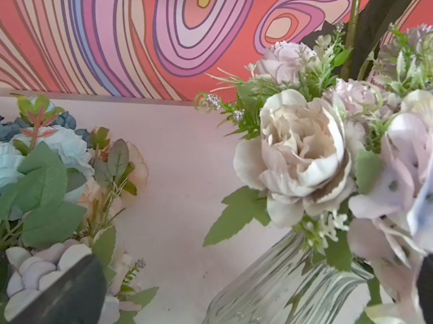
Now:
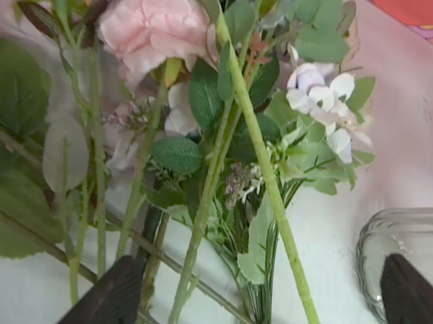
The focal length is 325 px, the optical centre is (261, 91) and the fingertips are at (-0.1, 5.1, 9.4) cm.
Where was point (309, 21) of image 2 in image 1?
[35, 207]
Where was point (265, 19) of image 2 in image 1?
out of view
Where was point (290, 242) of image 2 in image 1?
out of view
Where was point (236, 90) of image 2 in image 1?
out of view
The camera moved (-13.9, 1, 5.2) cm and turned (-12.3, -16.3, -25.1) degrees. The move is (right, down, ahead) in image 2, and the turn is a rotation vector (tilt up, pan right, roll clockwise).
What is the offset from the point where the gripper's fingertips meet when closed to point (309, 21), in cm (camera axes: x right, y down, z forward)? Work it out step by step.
Same point in image 1: (35, 207)
Lens distortion: small
With the camera's turn undone = (35, 207) rotated by (12.3, 16.3, 25.1) degrees = (145, 54)
Disparity in x = 145 - 309 = -164 px
Pixels from centre = 145 - 261 = -116 px
Depth = (focal length * move right - pixels from centre * move ahead) / disparity = (325 * (-13.9) - (-116) * 5.2) / (-164) = (-4517.5 - (-603.2)) / (-164) = -3914.3 / (-164) = 23.9 cm
Right of the camera ≈ 3.5 cm
Down from the camera ≈ -4.8 cm
Offset = (right, down, depth) - fingertips = (3.5, -4.8, 23.9) - (-0.1, 5.1, 9.4) = (3.6, -9.9, 14.5) cm
Between the fingers? no
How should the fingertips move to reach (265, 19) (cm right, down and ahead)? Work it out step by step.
Same point in image 1: out of view, so can't triangulate
Depth by eye ≈ 23.0 cm
Right of the camera ≈ 0.3 cm
Down from the camera ≈ -4.8 cm
Offset = (right, down, depth) - fingertips = (0.3, -4.8, 23.0) - (-0.1, 5.1, 9.4) = (0.4, -9.9, 13.6) cm
Between the fingers? no
